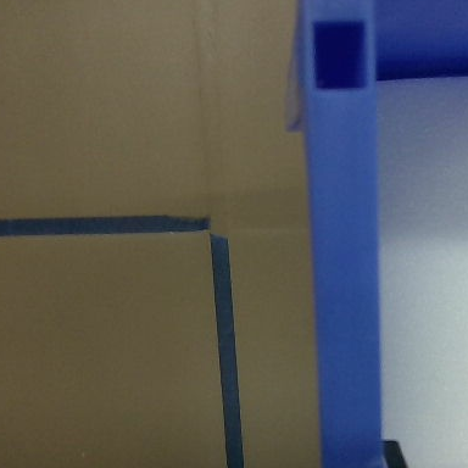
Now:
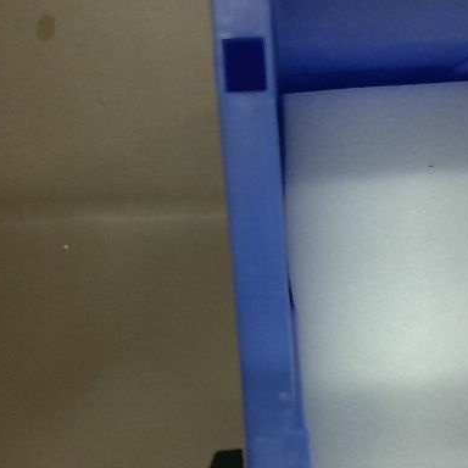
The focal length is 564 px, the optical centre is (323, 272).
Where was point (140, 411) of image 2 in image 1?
out of view
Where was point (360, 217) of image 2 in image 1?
out of view
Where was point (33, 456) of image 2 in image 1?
out of view
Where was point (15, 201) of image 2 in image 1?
out of view
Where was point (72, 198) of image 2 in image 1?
out of view
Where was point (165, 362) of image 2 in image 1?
out of view
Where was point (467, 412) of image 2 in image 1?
out of view
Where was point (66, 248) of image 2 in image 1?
out of view
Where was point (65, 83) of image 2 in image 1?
out of view
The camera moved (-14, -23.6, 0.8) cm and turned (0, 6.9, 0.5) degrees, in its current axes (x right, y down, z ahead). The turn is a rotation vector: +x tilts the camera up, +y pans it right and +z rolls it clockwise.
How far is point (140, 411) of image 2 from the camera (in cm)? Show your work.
Match in image 1: out of view, so can't triangulate
Depth ~ 26.2 cm
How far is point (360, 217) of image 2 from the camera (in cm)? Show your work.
Match in image 1: out of view, so can't triangulate
Depth ~ 24.1 cm
